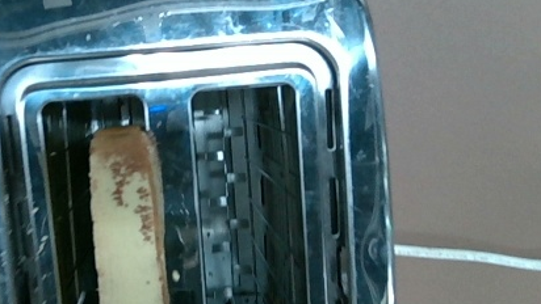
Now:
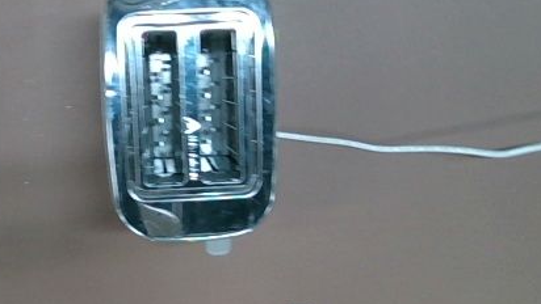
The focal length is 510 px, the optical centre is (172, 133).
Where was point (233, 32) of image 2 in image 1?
[283, 89]
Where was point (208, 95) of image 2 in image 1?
[227, 202]
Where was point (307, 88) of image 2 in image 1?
[407, 163]
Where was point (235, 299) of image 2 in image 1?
out of view
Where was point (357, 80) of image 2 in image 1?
[498, 145]
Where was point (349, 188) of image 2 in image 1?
out of view
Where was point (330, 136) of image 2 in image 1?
[450, 247]
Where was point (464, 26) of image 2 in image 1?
out of view
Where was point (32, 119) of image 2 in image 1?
out of view
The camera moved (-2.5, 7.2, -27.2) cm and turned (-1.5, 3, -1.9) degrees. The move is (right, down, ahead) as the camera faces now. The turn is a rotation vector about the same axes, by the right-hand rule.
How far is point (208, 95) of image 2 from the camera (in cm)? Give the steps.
Same point in image 1: (227, 202)
Lens distortion: small
Without the rotation = (227, 202) rotated by (1.5, -3, 1.9) degrees = (198, 190)
Parallax in y = 190 - 95 = 95 px
Pixels from centre = 190 - 133 = 57 px
Depth = (focal length * move down - pixels from centre * move ahead) / parallax = (510 * 7.2 - 57 * (-27.2)) / 95 = (3672 - (-1550.4)) / 95 = 5222.4 / 95 = 55.0 cm
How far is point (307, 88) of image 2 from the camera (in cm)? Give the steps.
Same point in image 1: (407, 163)
Lens distortion: small
Without the rotation = (407, 163) rotated by (1.5, -3, 1.9) degrees = (374, 156)
Parallax in y = 156 - 88 = 68 px
Pixels from centre = 156 - 133 = 23 px
Depth = (focal length * move down - pixels from centre * move ahead) / parallax = (510 * 7.2 - 23 * (-27.2)) / 68 = (3672 - (-625.6)) / 68 = 4297.6 / 68 = 63.2 cm
